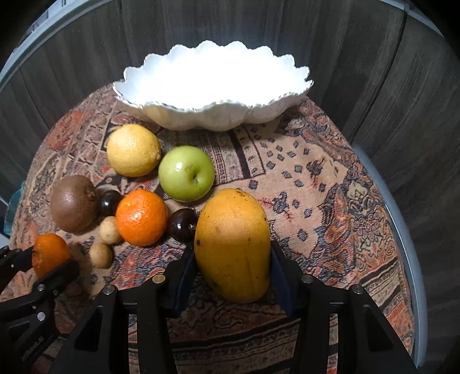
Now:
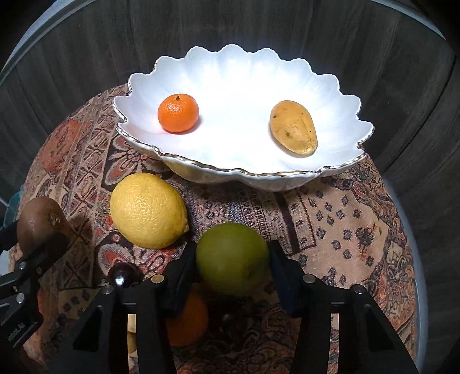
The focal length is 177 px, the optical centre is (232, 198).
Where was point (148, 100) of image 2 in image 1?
[139, 86]
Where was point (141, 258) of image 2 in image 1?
[125, 190]
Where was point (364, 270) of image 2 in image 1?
[317, 196]
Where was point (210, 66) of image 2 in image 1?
[188, 58]
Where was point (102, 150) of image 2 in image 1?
[102, 127]
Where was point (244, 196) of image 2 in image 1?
[206, 142]
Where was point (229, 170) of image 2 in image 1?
[186, 110]
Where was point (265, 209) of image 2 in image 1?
[222, 149]
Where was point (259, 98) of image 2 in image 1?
[228, 80]
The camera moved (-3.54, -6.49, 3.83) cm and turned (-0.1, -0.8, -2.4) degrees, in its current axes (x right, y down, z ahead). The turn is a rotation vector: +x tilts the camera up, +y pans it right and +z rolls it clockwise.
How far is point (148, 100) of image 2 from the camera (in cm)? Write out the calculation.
Same point in image 1: (139, 86)
Lens distortion: too large to triangulate
Estimated depth ≈ 17.9 cm
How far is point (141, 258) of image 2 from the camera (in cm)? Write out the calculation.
Same point in image 1: (125, 190)
Lens distortion: too large to triangulate
Estimated depth ≈ 13.0 cm
